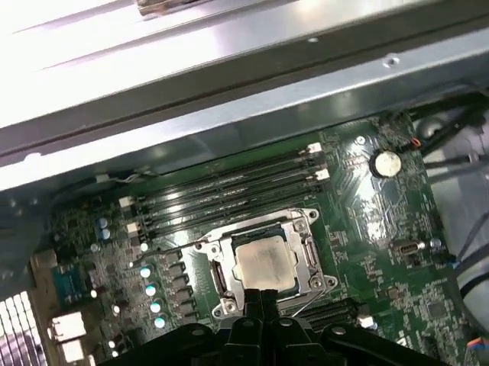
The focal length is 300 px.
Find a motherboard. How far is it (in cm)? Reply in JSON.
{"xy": [323, 216], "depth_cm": 24.0}
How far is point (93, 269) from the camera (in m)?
0.24
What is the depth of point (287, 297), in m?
0.23
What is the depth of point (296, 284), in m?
0.23
